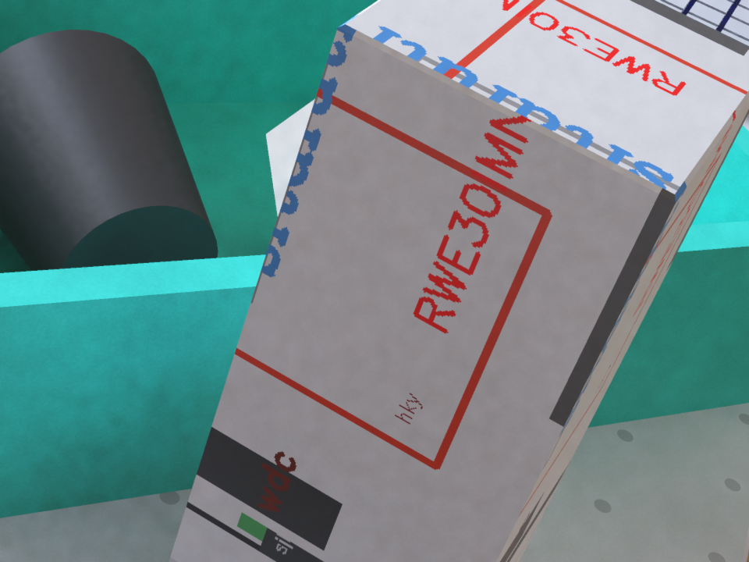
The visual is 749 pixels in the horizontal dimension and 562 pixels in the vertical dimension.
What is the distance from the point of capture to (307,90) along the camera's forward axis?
617 mm

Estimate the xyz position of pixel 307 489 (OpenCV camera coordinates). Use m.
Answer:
(-0.013, 0.042, 0.310)

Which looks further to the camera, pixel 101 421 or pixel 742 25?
pixel 742 25

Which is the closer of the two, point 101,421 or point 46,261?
point 101,421

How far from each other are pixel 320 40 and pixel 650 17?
0.32 meters

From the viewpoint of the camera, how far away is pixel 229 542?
1.071 feet

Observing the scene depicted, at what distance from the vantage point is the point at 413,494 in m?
0.30

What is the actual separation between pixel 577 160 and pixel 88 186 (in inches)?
8.52

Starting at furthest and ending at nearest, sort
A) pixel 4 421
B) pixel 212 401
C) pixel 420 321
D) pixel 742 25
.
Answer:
pixel 742 25, pixel 212 401, pixel 4 421, pixel 420 321

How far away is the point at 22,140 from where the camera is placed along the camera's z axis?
1.479ft

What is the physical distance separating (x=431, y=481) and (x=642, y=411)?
242mm

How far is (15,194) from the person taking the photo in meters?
0.45

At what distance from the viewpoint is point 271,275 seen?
0.950 ft

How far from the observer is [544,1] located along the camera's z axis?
0.29 metres

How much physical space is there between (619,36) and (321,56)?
33.0cm

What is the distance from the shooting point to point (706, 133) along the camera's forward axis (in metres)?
0.27

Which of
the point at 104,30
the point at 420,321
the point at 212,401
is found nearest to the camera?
the point at 420,321

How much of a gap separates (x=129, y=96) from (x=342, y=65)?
21.2 centimetres

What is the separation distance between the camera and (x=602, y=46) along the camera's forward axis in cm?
28.3

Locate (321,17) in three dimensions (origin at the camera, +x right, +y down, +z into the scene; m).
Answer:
(-0.021, -0.101, 0.596)

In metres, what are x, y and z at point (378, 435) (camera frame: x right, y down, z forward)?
(0.001, 0.029, 0.295)

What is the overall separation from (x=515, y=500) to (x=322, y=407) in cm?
4.1
